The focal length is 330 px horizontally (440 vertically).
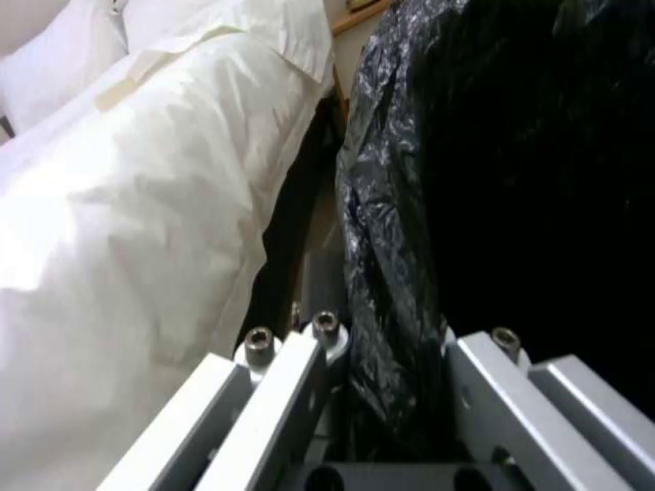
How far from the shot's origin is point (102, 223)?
306 mm

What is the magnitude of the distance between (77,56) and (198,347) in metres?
1.435

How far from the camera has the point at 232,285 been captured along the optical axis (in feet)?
1.471

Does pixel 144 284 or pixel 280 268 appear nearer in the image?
pixel 144 284

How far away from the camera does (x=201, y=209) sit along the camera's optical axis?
16.45 inches

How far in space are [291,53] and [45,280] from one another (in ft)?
2.203

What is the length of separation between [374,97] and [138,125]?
0.389m

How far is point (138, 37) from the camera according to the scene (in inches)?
49.81

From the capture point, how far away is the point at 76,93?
133.3 centimetres

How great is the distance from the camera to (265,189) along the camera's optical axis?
586 mm

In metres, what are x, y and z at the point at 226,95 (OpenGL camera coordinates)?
(-0.169, 0.188, -0.562)

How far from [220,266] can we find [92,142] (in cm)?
17.5

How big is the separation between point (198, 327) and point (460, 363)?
34.4cm

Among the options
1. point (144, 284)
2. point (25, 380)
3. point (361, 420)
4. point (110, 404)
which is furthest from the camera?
point (144, 284)

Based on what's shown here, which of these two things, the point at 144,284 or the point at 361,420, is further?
the point at 144,284

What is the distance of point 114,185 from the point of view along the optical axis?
0.334m

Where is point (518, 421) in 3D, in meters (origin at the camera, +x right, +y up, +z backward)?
(0.039, -0.027, -0.066)

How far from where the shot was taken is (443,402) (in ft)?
0.301

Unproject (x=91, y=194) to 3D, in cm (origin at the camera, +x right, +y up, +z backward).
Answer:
(-22.3, 3.5, -31.4)

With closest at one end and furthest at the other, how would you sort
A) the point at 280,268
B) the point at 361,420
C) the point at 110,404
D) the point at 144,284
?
the point at 361,420 < the point at 110,404 < the point at 144,284 < the point at 280,268

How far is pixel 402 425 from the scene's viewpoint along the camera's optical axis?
88 millimetres

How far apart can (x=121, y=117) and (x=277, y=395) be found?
1.449ft

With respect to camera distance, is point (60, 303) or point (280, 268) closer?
point (60, 303)
